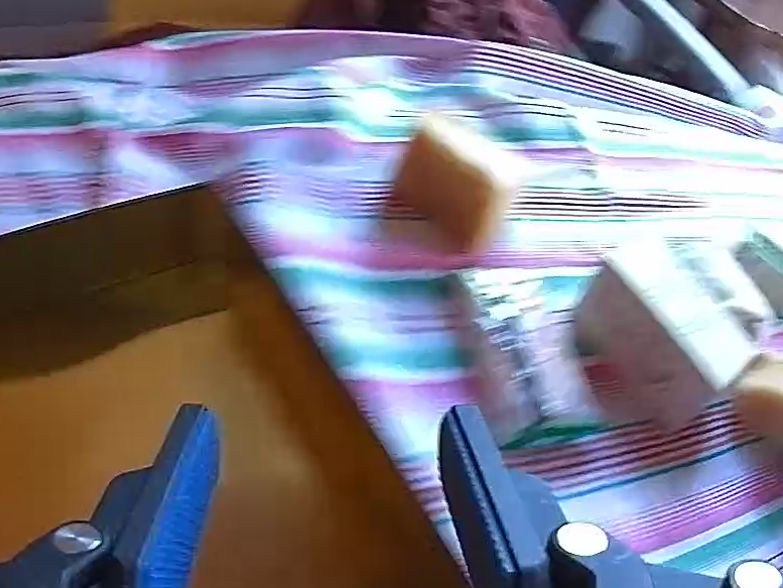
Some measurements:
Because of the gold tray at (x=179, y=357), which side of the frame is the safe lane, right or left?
right
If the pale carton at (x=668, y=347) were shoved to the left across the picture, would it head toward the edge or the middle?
the middle
